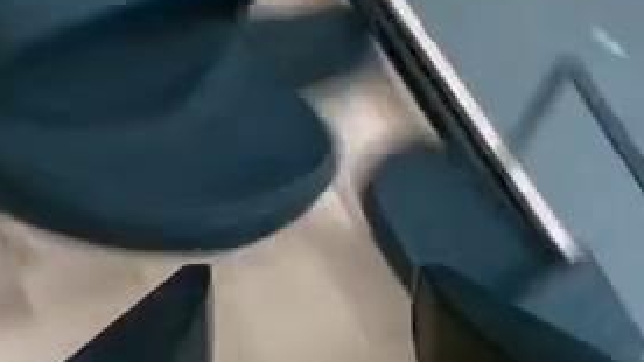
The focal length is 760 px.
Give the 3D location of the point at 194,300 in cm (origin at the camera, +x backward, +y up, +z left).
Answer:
(-9.0, -1.4, 1.5)

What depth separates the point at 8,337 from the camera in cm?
41.9

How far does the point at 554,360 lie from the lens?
0.256 feet

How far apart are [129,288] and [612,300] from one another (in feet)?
0.95

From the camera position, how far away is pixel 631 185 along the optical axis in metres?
1.66

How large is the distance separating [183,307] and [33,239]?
1.459 feet

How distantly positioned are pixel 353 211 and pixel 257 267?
0.260ft

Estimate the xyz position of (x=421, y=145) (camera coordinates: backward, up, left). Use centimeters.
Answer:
(-49.3, 2.3, -6.2)

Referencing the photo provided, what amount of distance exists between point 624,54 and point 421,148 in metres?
1.55

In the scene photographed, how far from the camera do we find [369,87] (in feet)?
1.98

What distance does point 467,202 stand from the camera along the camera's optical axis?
47.3 centimetres

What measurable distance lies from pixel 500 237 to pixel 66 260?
27.7cm

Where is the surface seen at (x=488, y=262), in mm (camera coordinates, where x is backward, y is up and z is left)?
(-452, -47, -95)

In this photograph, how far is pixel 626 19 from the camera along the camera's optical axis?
1943mm

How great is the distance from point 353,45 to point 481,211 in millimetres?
186

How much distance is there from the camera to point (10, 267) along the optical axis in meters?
0.48

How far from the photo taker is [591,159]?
1.67m

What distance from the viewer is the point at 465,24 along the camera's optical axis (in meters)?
1.82
